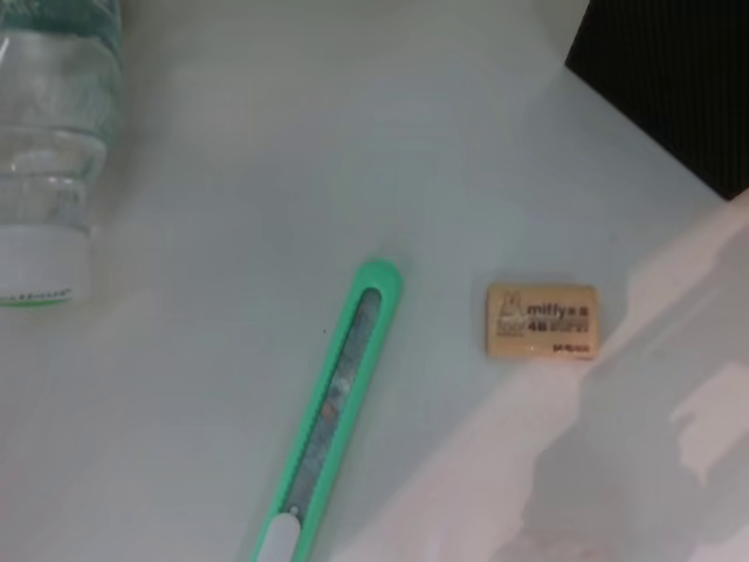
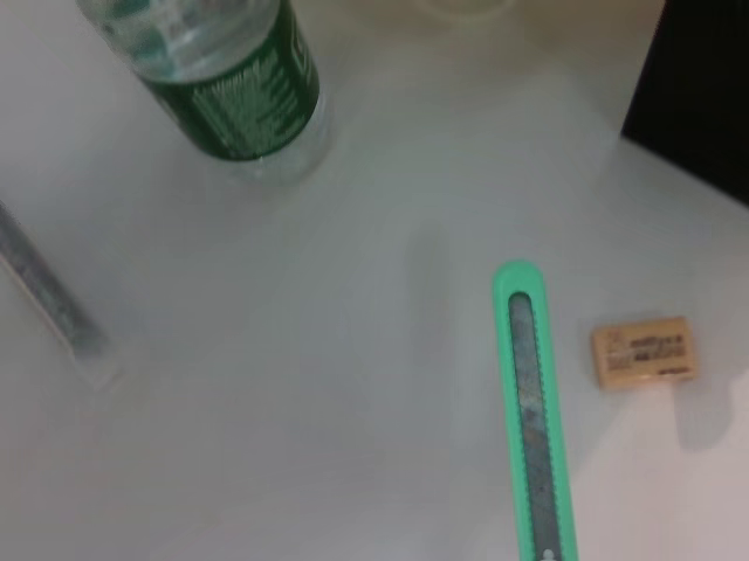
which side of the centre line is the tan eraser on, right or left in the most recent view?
right

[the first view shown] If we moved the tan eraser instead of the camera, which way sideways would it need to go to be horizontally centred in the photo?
left

